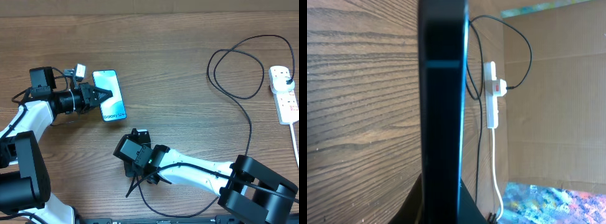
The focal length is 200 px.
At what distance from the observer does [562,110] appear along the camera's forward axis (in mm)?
919

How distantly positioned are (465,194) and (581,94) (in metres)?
0.97

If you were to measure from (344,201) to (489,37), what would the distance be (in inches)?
25.70

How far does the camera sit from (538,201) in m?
1.03

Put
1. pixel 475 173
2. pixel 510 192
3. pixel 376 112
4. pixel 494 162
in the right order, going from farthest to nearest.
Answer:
1. pixel 510 192
2. pixel 494 162
3. pixel 475 173
4. pixel 376 112

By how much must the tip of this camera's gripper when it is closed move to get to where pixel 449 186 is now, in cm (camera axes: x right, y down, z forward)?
(0.5, -1.2, -3.7)

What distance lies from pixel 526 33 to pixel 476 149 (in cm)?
66.5

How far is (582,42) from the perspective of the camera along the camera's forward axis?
86.0 cm

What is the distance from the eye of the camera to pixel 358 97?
0.609 ft

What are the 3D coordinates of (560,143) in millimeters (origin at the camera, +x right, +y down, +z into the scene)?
(467, 145, 944)

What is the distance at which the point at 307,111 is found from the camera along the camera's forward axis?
14.1 cm

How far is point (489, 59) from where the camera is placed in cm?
68.5

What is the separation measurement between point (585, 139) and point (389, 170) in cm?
92.6

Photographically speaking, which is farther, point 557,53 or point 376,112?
point 557,53

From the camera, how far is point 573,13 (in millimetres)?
860

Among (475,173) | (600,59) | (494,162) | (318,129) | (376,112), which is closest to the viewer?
(318,129)

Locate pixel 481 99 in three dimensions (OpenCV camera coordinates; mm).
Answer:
(68, -36, 579)

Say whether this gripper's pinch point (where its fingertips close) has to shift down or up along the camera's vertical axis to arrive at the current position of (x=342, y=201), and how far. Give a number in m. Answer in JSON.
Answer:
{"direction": "down", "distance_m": 0.043}

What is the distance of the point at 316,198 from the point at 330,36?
5.08 inches

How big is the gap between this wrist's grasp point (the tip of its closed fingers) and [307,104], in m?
0.12

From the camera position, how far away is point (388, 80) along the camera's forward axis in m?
0.22

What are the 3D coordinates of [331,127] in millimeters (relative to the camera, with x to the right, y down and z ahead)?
(-103, 13, 159)

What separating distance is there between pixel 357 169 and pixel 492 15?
0.76 meters

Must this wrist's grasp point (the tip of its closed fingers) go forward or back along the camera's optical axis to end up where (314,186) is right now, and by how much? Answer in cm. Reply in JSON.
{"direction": "forward", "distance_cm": 5.0}

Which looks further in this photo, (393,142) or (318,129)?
(393,142)

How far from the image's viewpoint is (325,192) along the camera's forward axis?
0.502 ft

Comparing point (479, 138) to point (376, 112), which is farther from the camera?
point (479, 138)
